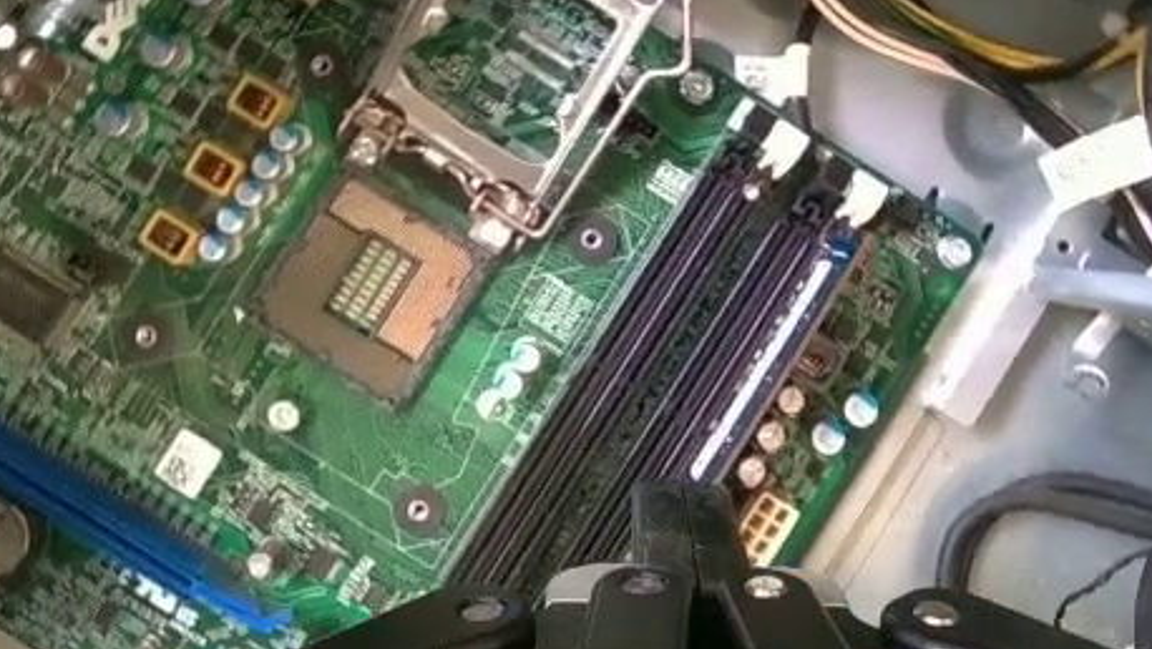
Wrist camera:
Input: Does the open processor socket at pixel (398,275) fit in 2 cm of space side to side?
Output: No.
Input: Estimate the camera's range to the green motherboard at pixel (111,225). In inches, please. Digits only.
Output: 9.1
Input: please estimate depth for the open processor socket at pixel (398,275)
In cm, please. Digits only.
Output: 23.1
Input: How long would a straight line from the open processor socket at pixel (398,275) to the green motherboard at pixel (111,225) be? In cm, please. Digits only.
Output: 6.8
